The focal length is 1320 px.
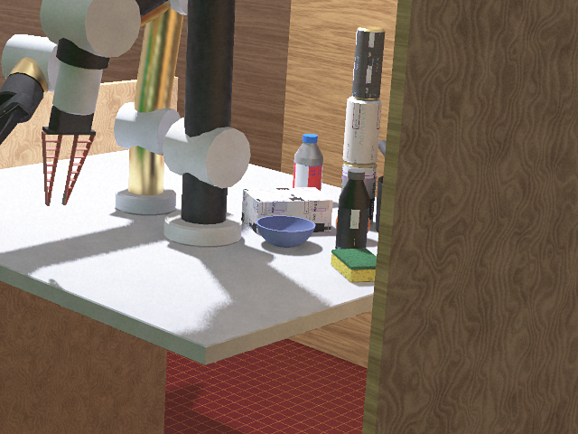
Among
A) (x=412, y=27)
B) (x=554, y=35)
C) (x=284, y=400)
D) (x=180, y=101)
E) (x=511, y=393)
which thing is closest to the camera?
(x=412, y=27)

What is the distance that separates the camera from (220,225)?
2.35 meters

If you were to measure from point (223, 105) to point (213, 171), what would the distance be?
117 millimetres

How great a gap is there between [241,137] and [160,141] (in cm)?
21.9

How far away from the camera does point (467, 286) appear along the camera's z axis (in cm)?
174.6

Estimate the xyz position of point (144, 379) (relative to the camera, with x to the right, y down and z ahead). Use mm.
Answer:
(-360, 402, 3266)

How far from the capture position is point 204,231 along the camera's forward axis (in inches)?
91.27

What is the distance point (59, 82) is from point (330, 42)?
78.22 inches

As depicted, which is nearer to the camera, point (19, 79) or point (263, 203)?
point (19, 79)

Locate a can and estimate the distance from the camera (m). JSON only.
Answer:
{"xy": [368, 63], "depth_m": 2.446}

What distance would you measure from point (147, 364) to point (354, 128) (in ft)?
3.48

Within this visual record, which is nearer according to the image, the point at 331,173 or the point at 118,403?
the point at 118,403

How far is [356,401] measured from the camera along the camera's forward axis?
3803mm

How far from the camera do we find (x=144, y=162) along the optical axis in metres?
2.50

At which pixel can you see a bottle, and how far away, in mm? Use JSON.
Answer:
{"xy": [353, 212], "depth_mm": 2281}

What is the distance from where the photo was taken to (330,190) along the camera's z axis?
9.184ft

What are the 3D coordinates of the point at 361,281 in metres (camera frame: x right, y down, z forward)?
(0.121, 0.107, 2.189)

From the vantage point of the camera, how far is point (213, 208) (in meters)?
2.34

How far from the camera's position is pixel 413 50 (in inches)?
60.64
